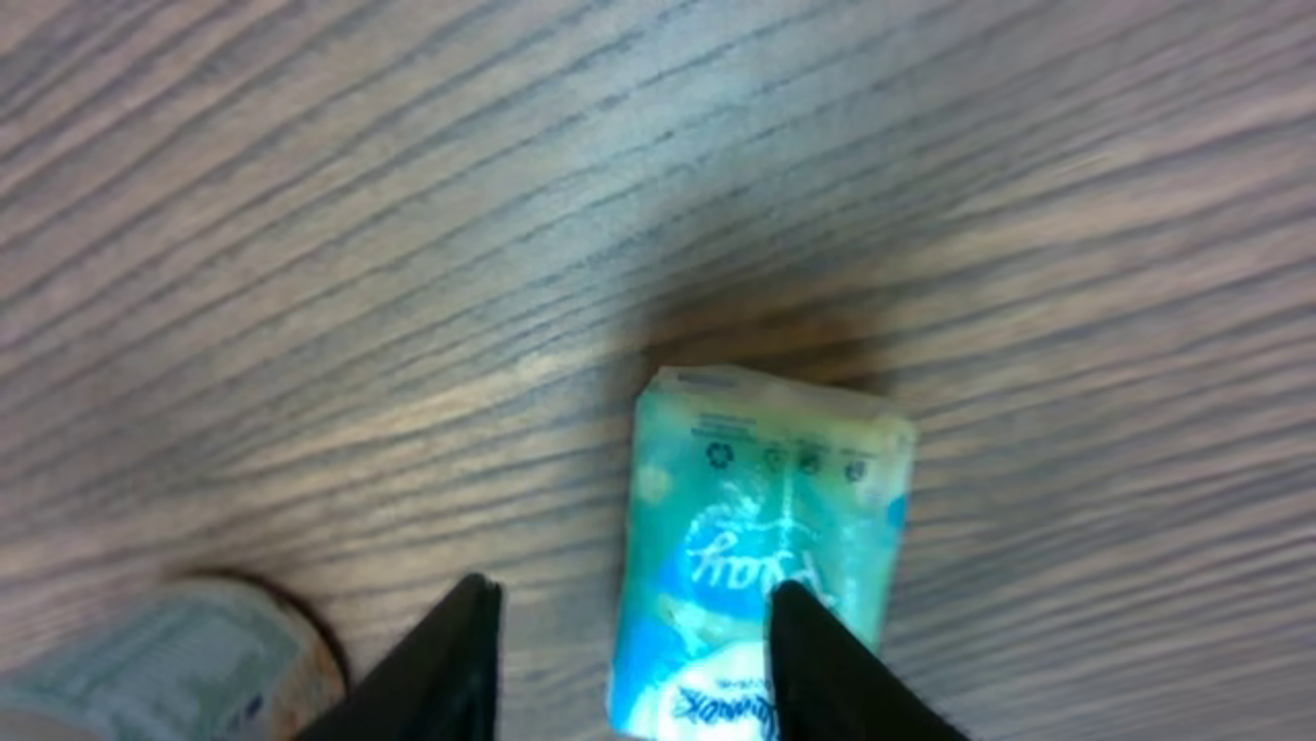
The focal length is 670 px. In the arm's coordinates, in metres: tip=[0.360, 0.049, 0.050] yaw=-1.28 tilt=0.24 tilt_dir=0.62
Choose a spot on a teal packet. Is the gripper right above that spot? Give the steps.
Teal packet: pixel (774, 455)
Going straight down, the gripper lands at: (661, 543)
Offset right in the picture ≈ 0.018 m
Offset up in the picture ≈ 0.016 m
Picture right, in the arm's axes = (cos(yaw), sin(yaw)) = (cos(-1.28), sin(-1.28)) = (0.287, -0.958)
Picture up, in the arm's axes = (-sin(yaw), cos(yaw)) = (0.958, 0.287)
Move = offset right × picture right + offset up × picture up = 0.018 × (0.287, -0.958) + 0.016 × (0.958, 0.287) = (0.020, -0.013) m
Target = tip + move = (0.360, 0.049) + (0.020, -0.013) = (0.380, 0.036) m
Distance to move = √(0.020² + (-0.013)²) = 0.024 m
Lined up (within 0.02 m)? 0.024 ≥ 0.02, so no
